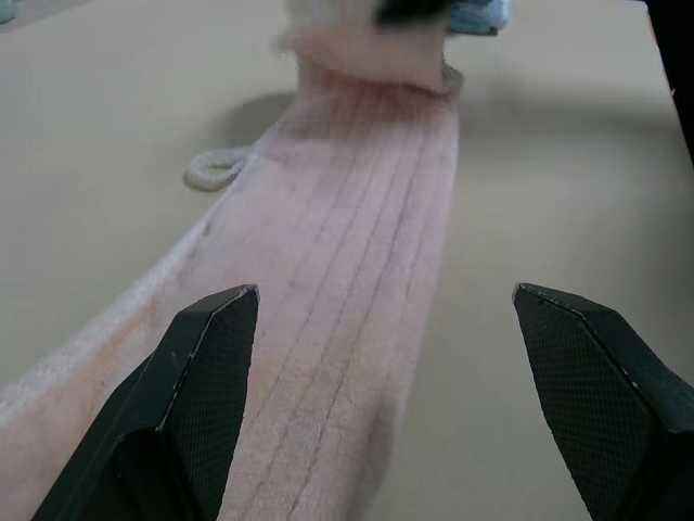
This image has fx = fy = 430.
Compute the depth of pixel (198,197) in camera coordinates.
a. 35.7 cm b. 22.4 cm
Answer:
b. 22.4 cm
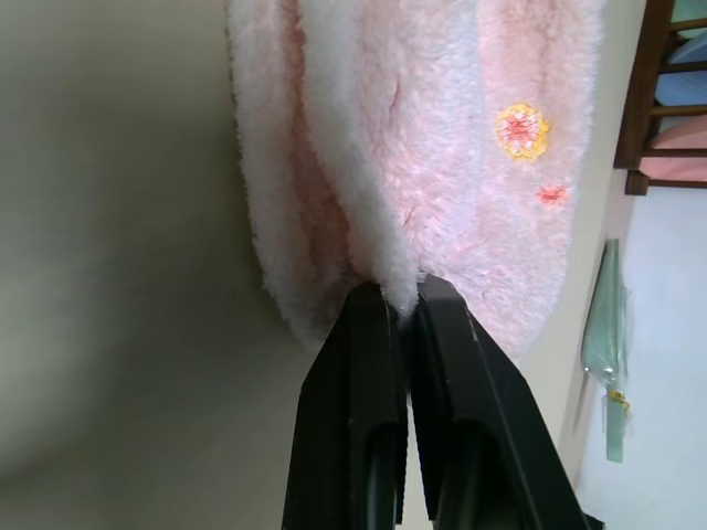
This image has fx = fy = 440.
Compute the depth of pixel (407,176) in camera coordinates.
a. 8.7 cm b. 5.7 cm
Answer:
a. 8.7 cm
